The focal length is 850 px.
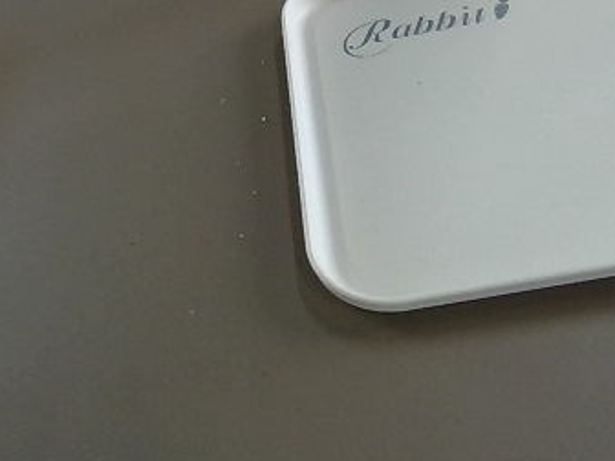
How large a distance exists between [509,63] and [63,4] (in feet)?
0.885

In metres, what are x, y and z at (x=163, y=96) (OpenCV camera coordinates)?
(-0.075, -0.070, 0.435)

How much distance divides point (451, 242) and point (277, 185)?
85 mm

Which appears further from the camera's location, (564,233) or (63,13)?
(63,13)

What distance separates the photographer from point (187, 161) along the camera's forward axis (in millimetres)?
402

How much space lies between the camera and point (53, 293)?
1.198 ft

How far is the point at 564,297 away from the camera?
32.3 centimetres

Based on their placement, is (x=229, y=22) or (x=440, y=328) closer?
(x=440, y=328)

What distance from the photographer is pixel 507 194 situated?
357 millimetres

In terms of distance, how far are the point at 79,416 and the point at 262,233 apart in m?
0.106

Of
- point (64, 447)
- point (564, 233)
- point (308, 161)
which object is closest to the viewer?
point (64, 447)

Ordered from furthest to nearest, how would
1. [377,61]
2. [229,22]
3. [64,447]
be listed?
[229,22]
[377,61]
[64,447]

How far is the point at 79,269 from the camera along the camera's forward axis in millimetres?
371

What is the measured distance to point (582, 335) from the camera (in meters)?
0.312

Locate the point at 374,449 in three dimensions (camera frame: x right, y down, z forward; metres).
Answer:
(0.023, 0.076, 0.298)

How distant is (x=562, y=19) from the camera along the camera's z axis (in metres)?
0.419

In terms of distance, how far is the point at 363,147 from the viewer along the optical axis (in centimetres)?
38.8

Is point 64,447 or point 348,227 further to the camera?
point 348,227

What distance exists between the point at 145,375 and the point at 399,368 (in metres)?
0.099

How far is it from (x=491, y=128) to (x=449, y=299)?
9.8 cm

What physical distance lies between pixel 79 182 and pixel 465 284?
0.629 ft

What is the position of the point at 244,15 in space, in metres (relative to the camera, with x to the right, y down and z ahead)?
(-0.035, -0.120, 0.467)

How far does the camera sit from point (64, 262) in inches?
14.78
